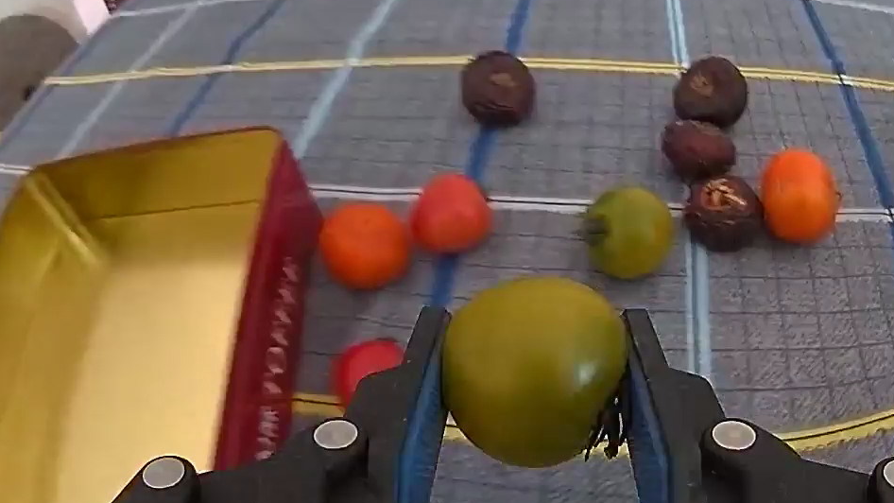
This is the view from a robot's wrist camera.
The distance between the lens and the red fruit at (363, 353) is 190 millimetres.
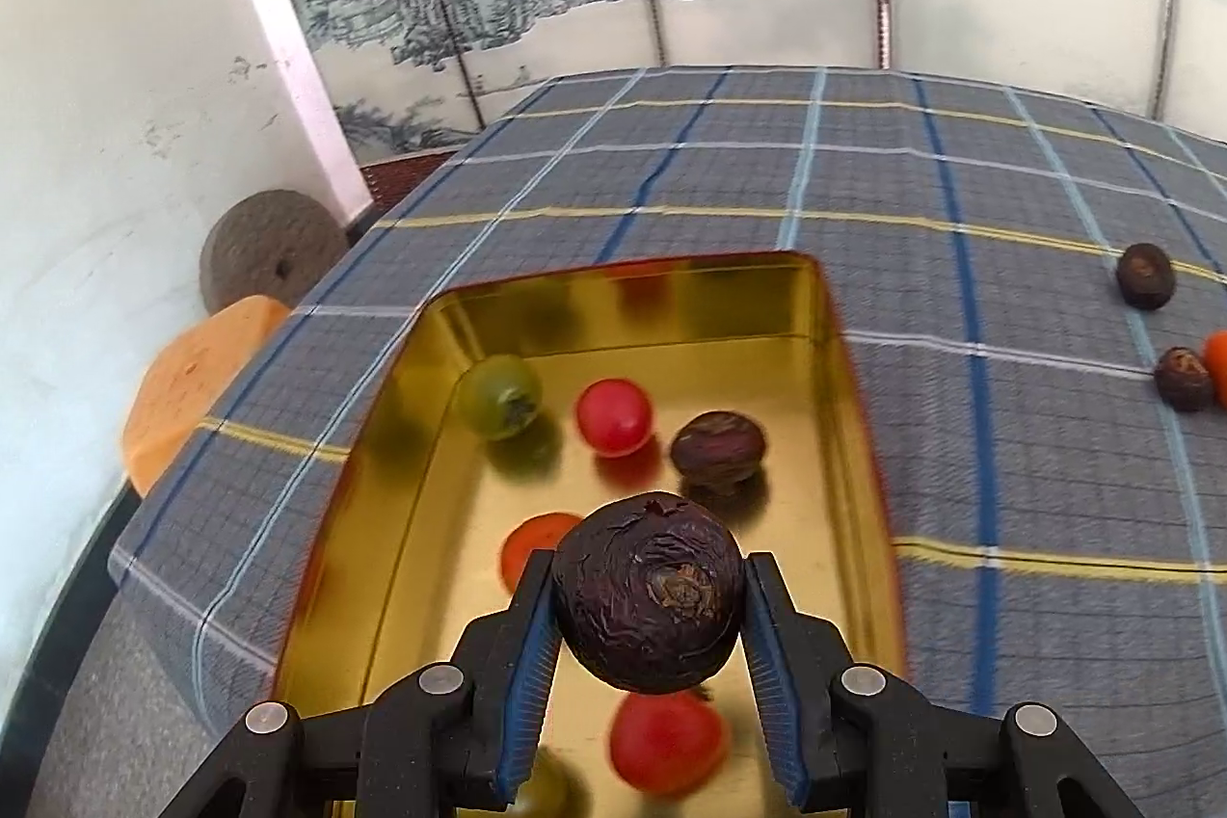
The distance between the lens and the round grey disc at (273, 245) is 1281 millimetres.
